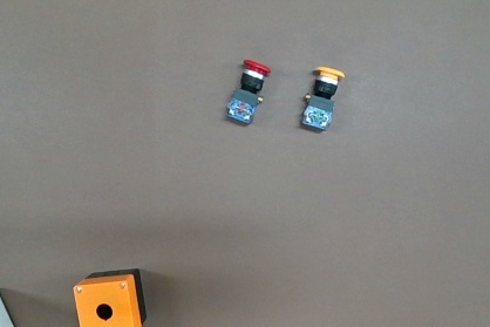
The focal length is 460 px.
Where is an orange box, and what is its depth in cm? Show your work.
Position in the image: (110, 310)
Edges: (77, 309), (143, 301)
Apparent span = √((143 − 77)² + (309 − 301)²) = 66 px
Actual span ≈ 8.5 cm
Depth = focal length × actual span ÷ apparent span = 460 × 8.5 ÷ 66 = 59.2 cm
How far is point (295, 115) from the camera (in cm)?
61.0
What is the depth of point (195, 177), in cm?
62.5
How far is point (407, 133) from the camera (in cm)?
61.1
